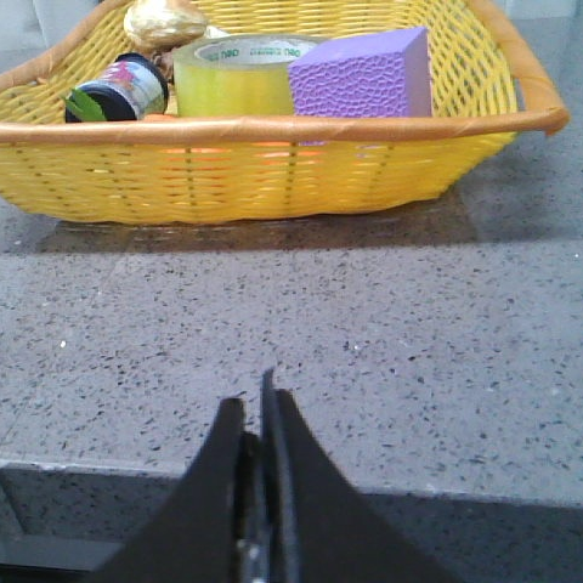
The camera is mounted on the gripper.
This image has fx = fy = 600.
You point straight at the tape at <230, 75> after moving 1.4cm left and 5.8cm up.
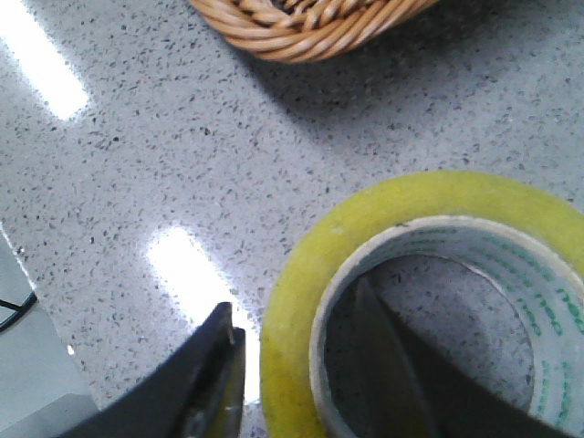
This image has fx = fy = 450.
You point straight at the yellow woven basket at <305, 31> after moving 0.2cm right and 7.3cm up.
